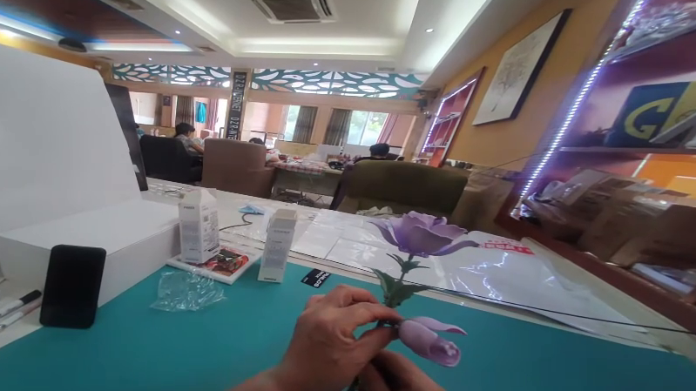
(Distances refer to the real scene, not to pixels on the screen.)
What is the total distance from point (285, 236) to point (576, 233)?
1163 mm

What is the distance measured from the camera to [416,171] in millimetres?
2090

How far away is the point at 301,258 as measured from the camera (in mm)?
765

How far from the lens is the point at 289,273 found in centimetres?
66.2

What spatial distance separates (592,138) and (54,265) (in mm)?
2062

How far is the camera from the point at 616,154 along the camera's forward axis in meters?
1.634

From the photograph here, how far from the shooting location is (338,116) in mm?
7838

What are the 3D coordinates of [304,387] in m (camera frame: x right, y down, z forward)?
(-0.036, 0.211, 0.222)

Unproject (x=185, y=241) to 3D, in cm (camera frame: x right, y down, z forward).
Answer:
(-37.2, 14.2, 56.5)

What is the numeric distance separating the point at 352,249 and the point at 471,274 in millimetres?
401

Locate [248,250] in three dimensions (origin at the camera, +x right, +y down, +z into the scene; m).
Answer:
(-0.274, 0.205, 0.727)

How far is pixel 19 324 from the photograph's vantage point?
30.7cm

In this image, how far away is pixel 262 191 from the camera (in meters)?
3.389

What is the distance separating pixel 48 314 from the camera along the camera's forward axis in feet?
1.059

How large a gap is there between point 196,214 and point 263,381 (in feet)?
1.481

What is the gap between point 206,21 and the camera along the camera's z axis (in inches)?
177.78
